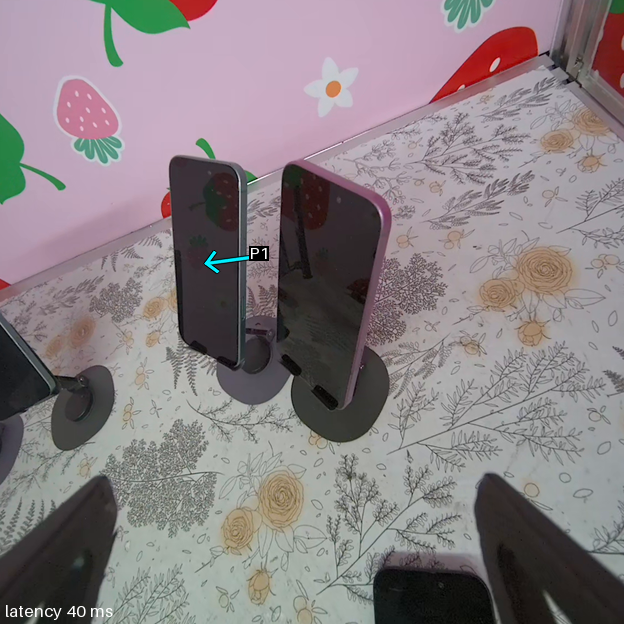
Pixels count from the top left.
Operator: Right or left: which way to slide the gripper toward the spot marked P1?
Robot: left
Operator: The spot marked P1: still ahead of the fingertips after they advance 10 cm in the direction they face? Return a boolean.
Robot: True
